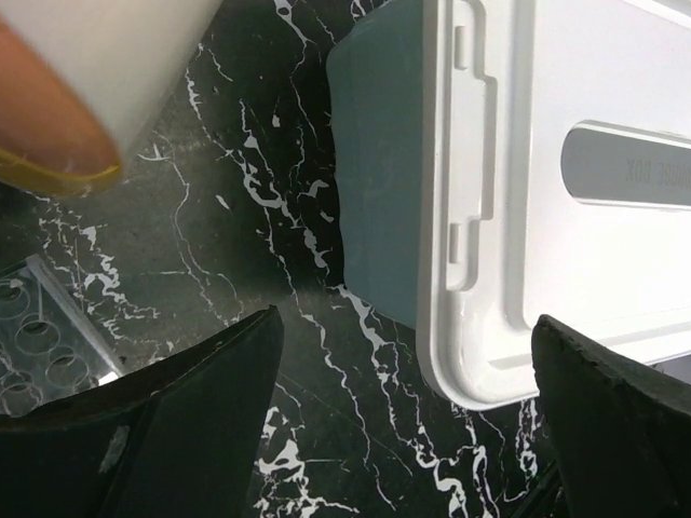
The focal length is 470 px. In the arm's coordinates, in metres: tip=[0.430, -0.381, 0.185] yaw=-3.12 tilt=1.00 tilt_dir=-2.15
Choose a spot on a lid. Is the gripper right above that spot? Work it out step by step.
Lid: pixel (611, 105)
Where the gripper would land: (219, 271)
Offset right in the image: about 0.136 m
Offset up in the image: about 0.087 m
Image right, in the arm's axes = (cos(yaw), sin(yaw)) = (cos(-3.12), sin(-3.12)) = (-1.000, -0.022)
Image up, in the arm's axes = (-sin(yaw), cos(yaw)) = (0.022, -1.000)
Move = offset right * image right + offset up * image up = 0.136 * (-1.000, -0.022) + 0.087 * (0.022, -1.000) = (-0.134, -0.090) m
New position = tip + move = (0.430, -0.381) + (-0.134, -0.090) = (0.296, -0.471) m
Length of the move = sqrt((-0.134)^2 + (-0.090)^2) = 0.161 m
Lined up (within 0.02 m)? 0.161 >= 0.02, so no
